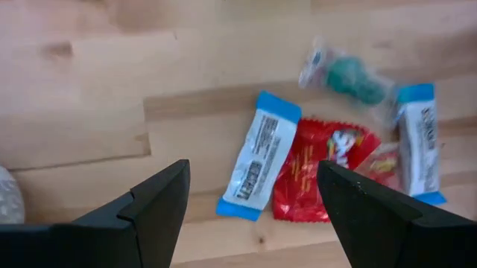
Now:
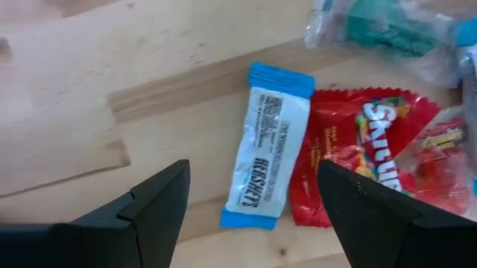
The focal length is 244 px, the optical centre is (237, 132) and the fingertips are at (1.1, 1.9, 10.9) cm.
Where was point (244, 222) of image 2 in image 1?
[234, 212]
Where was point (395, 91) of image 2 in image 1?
[355, 126]
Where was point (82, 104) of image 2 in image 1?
[121, 102]
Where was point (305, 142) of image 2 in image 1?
[289, 154]
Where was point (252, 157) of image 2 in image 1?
[249, 161]
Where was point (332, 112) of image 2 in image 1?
[311, 135]
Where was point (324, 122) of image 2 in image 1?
[305, 141]
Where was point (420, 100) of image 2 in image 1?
[370, 134]
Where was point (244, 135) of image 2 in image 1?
[245, 144]
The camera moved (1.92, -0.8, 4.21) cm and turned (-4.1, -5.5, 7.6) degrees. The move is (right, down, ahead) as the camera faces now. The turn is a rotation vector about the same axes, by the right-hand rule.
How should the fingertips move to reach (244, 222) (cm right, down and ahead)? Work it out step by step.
Match in image 1: (234, 212)
Lens distortion: small
Without the rotation = (234, 212) rotated by (4.1, 5.5, -7.6) degrees = (267, 192)
Shift in y = 192 - 222 = -30 px
Pixels from centre = 192 - 132 = 60 px
Depth = (focal length * move down - pixels from centre * move ahead) / shift = (244 * (-0.8) - 60 * 4.21) / (-30) = (-195.2 - 252.6) / (-30) = -447.8 / (-30) = 14.9 cm
Right of the camera = (x - centre x) * depth / focal length = (244 - 237) * 14.9 / 244 = 0.4 cm
Down from the camera = (y - centre y) * depth / focal length = (222 - 132) * 14.9 / 244 = 5.5 cm
Offset = (right, down, depth) - fingertips = (0.4, 5.5, 14.9) - (1.1, 1.9, 10.9) = (-0.7, 3.6, 4.0) cm
Would the fingertips close on that exact spot? no
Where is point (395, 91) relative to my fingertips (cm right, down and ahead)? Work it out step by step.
Match in image 1: (355, 126)
Lens distortion: small
Without the rotation = (355, 126) rotated by (4.1, 5.5, -7.6) degrees = (383, 90)
Shift in x = 383 - 395 = -12 px
Pixels from centre = 383 - 237 = 146 px
Depth = (focal length * move right - pixels from centre * move ahead) / shift = (244 * 1.92 - 146 * 4.21) / (-12) = (468.48 - 614.66) / (-12) = -146.18 / (-12) = 12.2 cm
Right of the camera = (x - centre x) * depth / focal length = (395 - 237) * 12.2 / 244 = 7.9 cm
Down from the camera = (y - centre y) * depth / focal length = (91 - 132) * 12.2 / 244 = -2.0 cm
Offset = (right, down, depth) - fingertips = (7.9, -2.0, 12.2) - (1.1, 1.9, 10.9) = (6.8, -3.9, 1.3) cm
Would the fingertips close on that exact spot? no
